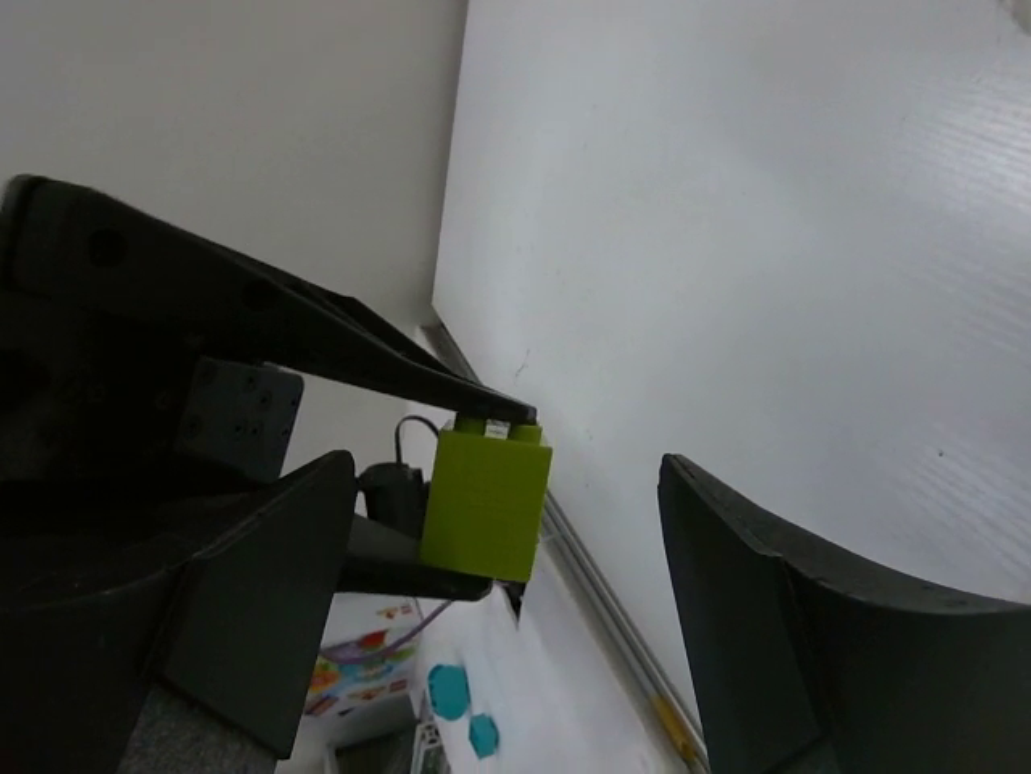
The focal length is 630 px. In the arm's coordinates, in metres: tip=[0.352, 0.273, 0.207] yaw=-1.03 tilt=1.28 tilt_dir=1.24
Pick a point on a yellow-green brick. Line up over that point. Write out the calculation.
Yellow-green brick: pixel (488, 487)
Spot straight below the gripper: (976, 426)
Error right in the image ≈ -0.024 m
Error up in the image ≈ -0.010 m
Image right, in the arm's axes = (cos(yaw), sin(yaw)) = (cos(-1.03), sin(-1.03)) = (0.515, -0.857)
Image up, in the arm's axes = (-sin(yaw), cos(yaw)) = (0.857, 0.515)
Move = error right * image right + error up * image up = -0.024 * (0.515, -0.857) + (-0.010) * (0.857, 0.515) = (-0.021, 0.015) m
New position = tip + move = (0.352, 0.273) + (-0.021, 0.015) = (0.331, 0.288) m
Length of the move = sqrt((-0.021)^2 + 0.015^2) = 0.026 m
Lined up already (within 0.02 m)? 0.026 >= 0.02, so no
